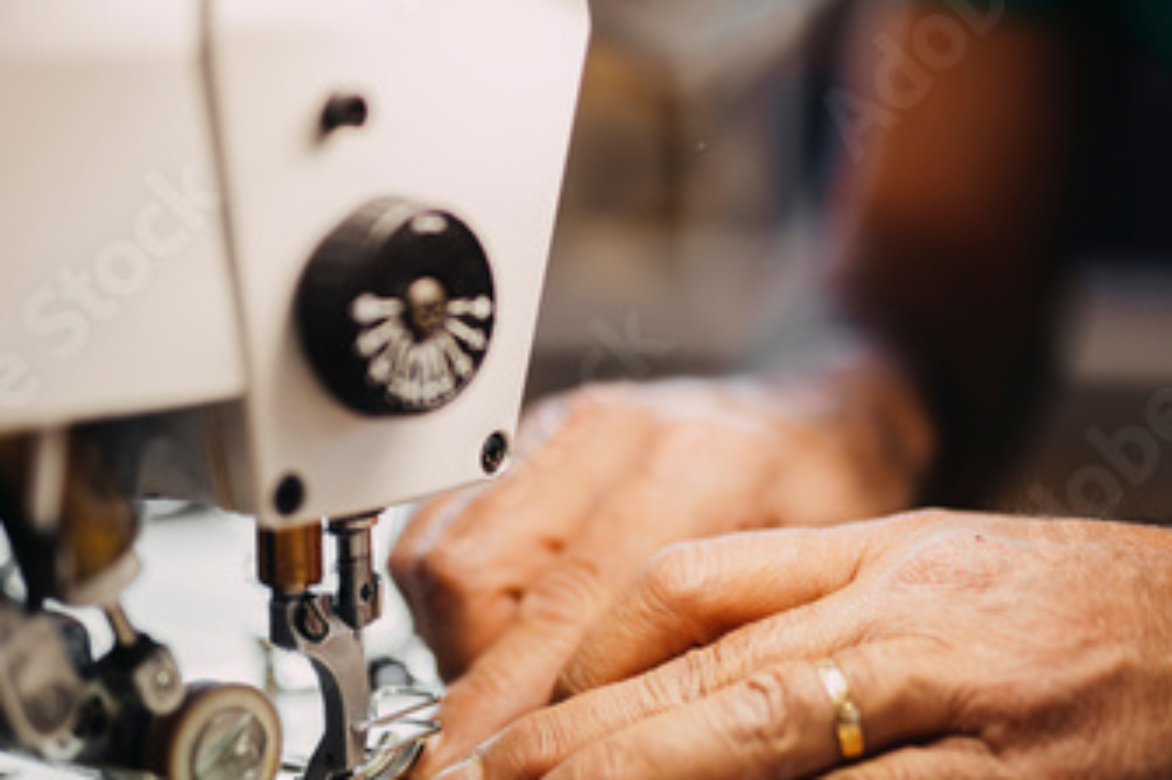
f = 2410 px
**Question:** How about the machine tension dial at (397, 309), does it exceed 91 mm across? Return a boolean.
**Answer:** False

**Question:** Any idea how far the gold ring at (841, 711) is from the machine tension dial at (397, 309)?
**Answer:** 115 mm

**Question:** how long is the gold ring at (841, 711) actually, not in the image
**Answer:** 20 mm

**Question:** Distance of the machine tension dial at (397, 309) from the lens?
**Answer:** 431 mm

